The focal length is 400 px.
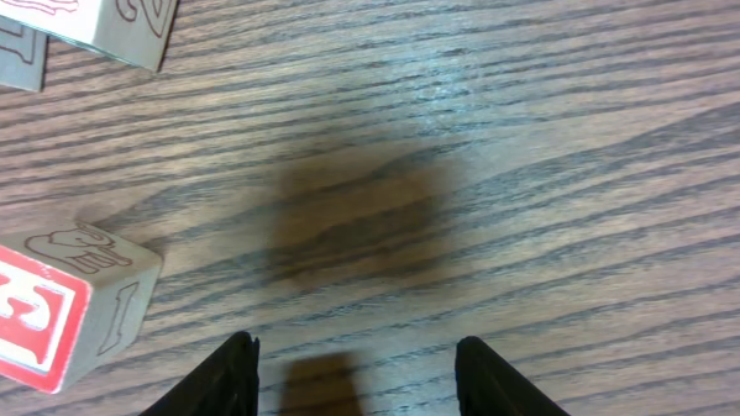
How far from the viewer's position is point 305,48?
11.3 centimetres

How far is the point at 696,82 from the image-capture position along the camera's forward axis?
4.31 inches

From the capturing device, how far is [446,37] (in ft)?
0.365

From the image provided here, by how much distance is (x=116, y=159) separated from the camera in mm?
119

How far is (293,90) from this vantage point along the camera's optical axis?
11.5 centimetres

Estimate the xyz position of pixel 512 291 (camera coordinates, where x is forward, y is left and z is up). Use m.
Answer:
(0.117, -0.042, -0.025)

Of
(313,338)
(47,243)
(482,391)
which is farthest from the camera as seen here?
(313,338)

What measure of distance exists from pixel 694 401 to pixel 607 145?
8.1 centimetres

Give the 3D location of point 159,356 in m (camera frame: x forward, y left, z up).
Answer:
(0.124, 0.066, -0.046)

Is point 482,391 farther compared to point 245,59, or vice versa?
point 245,59

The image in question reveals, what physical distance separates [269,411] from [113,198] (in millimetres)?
81

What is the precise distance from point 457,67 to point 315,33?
41mm

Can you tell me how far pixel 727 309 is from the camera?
0.376 ft

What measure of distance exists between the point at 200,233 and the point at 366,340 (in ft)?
0.194

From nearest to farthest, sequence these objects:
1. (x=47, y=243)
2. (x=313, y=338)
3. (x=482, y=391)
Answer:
1. (x=482, y=391)
2. (x=47, y=243)
3. (x=313, y=338)

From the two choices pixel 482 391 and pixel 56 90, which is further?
pixel 56 90

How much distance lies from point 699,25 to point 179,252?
6.31 inches

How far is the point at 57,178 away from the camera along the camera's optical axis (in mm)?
120

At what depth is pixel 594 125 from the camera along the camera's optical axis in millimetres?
112

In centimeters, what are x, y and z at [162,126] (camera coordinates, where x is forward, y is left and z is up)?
(11.7, 6.1, 2.4)

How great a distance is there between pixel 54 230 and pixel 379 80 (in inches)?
3.88

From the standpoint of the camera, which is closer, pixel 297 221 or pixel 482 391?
pixel 482 391

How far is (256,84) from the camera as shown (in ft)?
0.377
